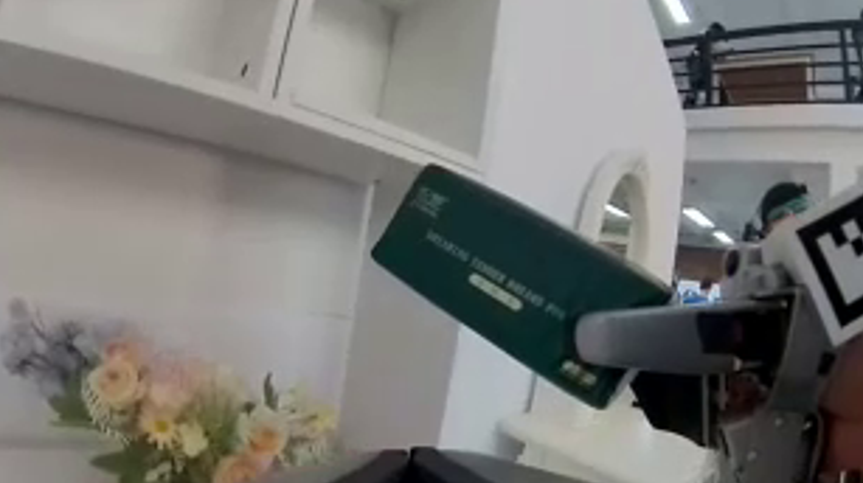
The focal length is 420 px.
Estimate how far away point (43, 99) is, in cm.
37.6
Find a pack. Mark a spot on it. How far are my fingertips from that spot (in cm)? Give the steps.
Where the fingertips would meet: at (437, 447), depth ≈ 11.0 cm
Pack: at (504, 282), depth ≈ 22.6 cm
Forward = object depth - fingertip depth = 22.6 - 11.0 = 11.6 cm
Right of the fingertips ≈ 4.4 cm
Down from the fingertips ≈ -3.7 cm
Distance = √(forward² + right² + down²) = √(11.6² + 4.4² + (-3.7)²) = 12.9 cm
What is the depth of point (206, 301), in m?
0.57
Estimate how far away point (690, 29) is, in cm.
433.9
